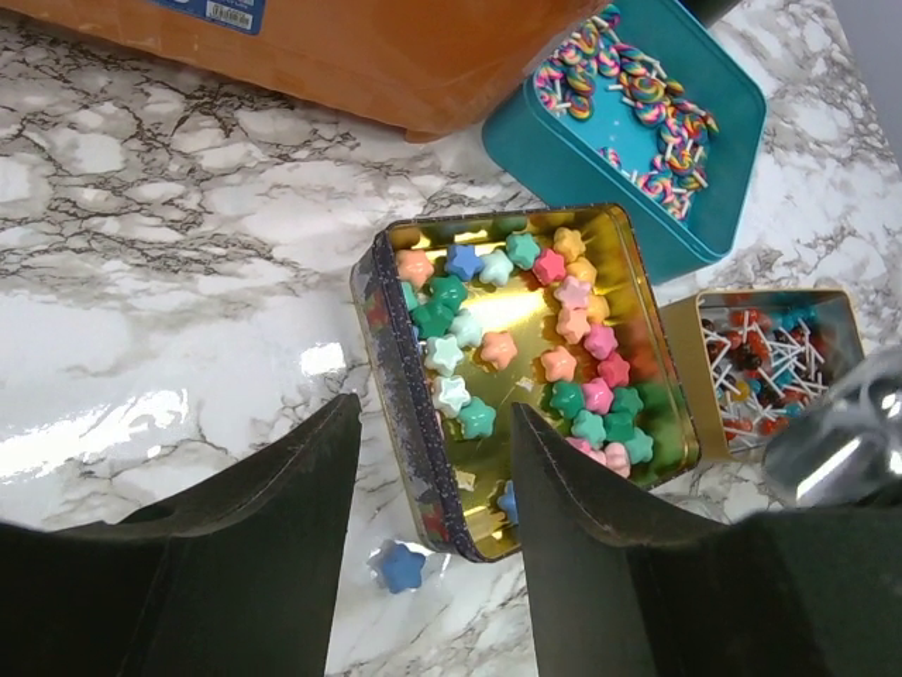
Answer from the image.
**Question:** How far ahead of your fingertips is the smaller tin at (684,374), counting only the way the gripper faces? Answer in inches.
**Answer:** 5.6 in

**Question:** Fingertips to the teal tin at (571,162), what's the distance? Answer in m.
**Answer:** 0.254 m

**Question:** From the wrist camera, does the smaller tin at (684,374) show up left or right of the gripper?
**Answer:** right

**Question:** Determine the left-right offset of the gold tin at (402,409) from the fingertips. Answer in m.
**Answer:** left 0.020 m

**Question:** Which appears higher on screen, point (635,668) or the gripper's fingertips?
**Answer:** the gripper's fingertips

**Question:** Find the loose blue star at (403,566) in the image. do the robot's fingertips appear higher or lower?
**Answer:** higher

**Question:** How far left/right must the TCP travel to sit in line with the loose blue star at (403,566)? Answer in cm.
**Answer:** left 1.9 cm

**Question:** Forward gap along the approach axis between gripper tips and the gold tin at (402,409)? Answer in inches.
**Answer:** 2.9 in

